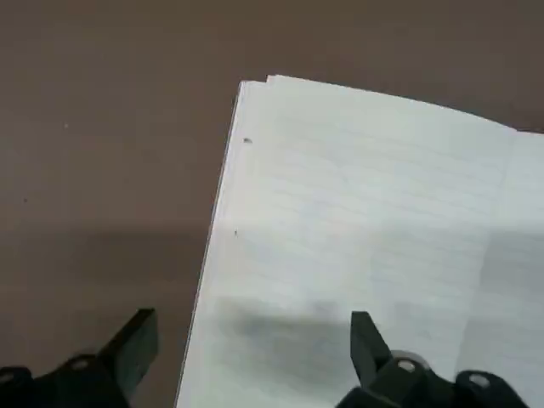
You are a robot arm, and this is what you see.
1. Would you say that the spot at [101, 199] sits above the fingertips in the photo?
yep
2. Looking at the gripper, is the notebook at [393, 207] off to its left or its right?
right
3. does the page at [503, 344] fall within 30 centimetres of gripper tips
yep
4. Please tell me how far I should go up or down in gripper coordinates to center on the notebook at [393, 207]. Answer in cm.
up 4.7
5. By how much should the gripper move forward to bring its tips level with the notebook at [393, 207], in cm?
3.4
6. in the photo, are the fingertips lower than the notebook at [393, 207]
yep
